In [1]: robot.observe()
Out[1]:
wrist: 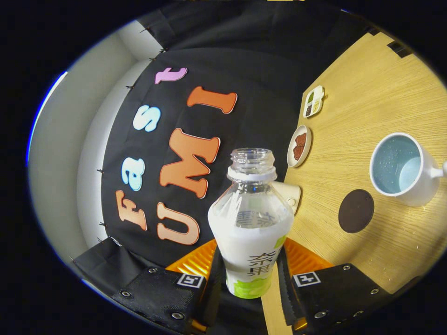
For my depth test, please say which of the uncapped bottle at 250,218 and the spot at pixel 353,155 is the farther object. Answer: spot at pixel 353,155
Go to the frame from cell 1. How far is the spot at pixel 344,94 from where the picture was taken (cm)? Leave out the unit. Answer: 30
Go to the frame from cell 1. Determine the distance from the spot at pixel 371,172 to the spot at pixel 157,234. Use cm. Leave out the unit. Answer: 105
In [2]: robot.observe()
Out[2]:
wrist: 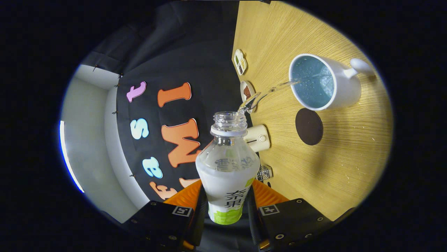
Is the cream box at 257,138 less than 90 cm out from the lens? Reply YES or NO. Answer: YES
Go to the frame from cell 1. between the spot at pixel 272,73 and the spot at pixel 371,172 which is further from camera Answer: spot at pixel 272,73
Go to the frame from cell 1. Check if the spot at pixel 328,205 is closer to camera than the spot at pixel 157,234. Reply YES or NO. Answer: YES
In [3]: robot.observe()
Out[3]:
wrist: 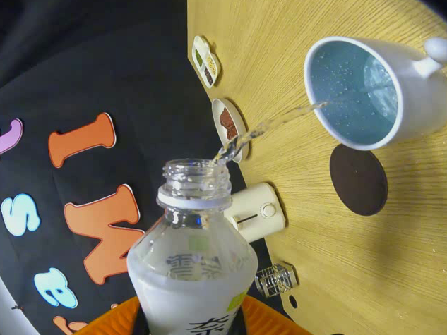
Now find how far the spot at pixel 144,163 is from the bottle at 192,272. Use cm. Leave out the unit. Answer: 74
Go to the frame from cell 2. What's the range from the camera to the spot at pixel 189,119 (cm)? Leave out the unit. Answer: 78
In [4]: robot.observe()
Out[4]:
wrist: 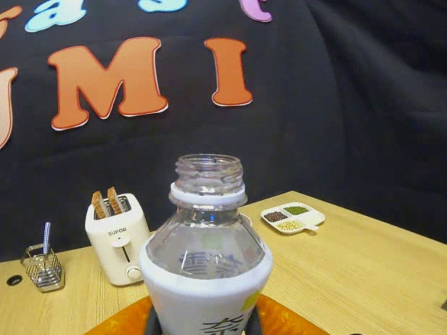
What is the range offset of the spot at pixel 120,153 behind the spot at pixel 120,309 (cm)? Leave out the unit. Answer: 33
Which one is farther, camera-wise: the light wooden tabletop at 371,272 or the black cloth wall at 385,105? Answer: black cloth wall
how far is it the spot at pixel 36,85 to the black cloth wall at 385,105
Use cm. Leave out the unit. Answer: 130
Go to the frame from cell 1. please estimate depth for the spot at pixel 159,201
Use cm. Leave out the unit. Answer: 83
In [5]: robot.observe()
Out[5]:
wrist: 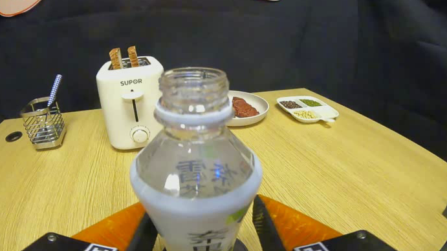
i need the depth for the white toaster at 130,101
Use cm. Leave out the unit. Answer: 30
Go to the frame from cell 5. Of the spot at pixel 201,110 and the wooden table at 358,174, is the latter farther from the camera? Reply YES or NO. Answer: YES
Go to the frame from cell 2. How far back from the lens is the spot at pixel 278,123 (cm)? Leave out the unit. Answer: 38
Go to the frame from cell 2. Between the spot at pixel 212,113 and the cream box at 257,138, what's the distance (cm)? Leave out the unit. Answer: 43
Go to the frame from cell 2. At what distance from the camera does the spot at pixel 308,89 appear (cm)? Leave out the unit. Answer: 13
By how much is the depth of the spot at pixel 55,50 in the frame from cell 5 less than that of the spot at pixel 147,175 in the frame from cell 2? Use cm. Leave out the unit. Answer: 40
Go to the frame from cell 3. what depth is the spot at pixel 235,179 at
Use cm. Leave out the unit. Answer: 77
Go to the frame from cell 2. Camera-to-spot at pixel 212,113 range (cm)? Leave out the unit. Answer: 78
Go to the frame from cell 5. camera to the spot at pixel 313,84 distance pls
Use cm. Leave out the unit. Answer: 88
